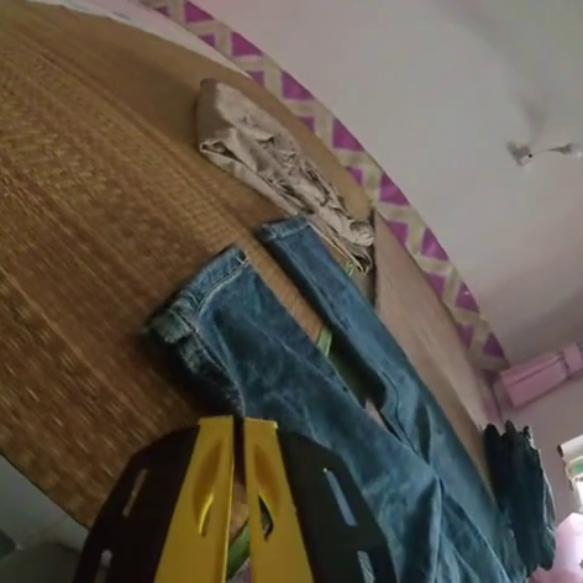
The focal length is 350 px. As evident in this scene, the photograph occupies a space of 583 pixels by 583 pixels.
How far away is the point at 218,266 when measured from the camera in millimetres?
286

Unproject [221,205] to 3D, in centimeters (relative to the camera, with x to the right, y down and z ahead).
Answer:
(-8.4, -11.1, 44.4)

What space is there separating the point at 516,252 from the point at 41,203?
2.651 metres

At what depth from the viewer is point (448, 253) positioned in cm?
233.0

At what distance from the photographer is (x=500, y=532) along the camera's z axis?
704 mm

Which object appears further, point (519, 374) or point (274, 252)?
point (519, 374)

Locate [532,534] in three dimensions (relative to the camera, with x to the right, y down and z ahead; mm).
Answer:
(812, 671, 782)

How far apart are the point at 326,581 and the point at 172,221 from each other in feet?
1.090

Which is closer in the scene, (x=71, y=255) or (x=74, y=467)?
(x=74, y=467)

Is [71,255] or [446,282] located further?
[446,282]

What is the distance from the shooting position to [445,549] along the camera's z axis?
0.394 meters

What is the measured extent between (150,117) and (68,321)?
15.72 inches

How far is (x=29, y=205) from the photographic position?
214 mm

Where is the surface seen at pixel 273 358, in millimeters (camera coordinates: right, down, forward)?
(-14, 55, 286)

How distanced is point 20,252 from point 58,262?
27 mm

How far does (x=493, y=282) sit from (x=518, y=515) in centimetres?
180.5

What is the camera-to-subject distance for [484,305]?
239.1 centimetres

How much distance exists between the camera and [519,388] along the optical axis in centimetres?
216.6

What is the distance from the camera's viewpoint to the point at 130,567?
0.051 meters

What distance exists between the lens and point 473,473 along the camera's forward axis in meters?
0.729

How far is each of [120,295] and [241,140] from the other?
40.1 centimetres

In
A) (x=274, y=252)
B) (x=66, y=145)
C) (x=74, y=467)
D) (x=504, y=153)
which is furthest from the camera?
(x=504, y=153)

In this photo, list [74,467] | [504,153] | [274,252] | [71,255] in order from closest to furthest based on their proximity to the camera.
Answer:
[74,467]
[71,255]
[274,252]
[504,153]
